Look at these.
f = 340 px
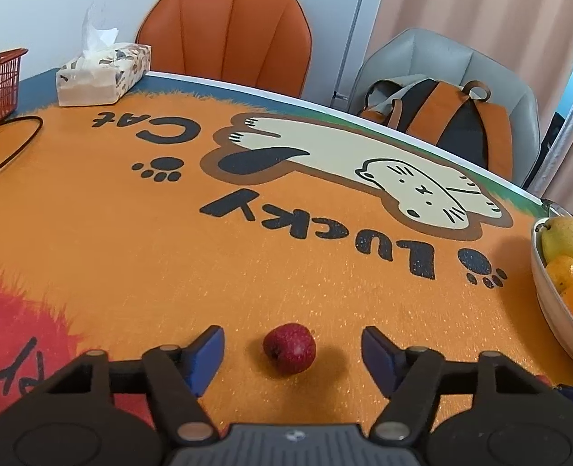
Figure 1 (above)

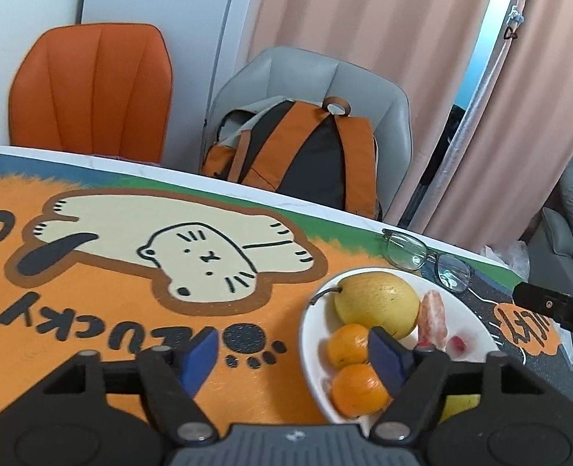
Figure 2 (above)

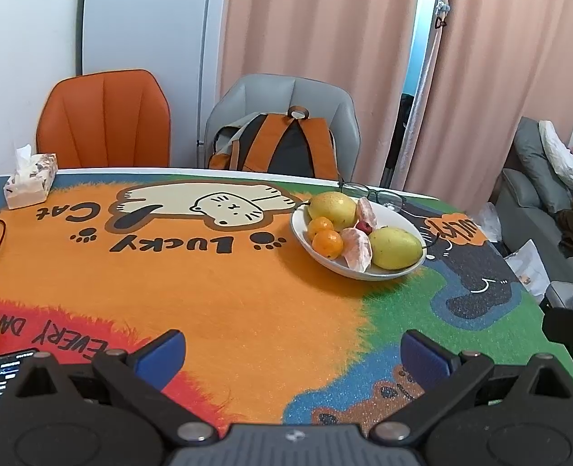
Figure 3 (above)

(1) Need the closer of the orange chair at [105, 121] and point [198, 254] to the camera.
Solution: point [198, 254]
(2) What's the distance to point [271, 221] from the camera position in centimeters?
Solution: 55.0
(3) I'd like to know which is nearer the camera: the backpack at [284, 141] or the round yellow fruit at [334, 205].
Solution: round yellow fruit
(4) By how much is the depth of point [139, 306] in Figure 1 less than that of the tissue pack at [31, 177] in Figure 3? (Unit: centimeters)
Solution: 31.6
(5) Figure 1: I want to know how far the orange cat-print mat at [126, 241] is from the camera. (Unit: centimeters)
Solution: 20.2
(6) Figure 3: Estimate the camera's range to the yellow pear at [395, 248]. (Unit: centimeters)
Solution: 43.4
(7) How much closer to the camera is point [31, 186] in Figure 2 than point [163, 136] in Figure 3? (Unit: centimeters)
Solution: 71.9
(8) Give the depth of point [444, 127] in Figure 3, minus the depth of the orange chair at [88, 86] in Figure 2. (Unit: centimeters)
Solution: 94.7
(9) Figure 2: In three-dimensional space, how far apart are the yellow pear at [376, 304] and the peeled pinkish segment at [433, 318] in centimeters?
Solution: 5.2
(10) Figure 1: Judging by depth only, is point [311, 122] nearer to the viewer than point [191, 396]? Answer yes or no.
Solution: No.
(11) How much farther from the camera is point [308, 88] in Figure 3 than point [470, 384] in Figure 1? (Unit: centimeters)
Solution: 92.6
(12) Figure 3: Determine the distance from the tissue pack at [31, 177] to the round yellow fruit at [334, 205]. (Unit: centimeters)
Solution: 54.7
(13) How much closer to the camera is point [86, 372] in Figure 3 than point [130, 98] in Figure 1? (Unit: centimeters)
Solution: 29.5
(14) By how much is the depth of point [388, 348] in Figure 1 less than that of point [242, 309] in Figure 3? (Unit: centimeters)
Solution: 26.7
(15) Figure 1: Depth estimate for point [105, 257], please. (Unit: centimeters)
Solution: 18.9
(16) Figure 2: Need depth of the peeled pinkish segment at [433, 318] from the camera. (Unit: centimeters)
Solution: 25.5
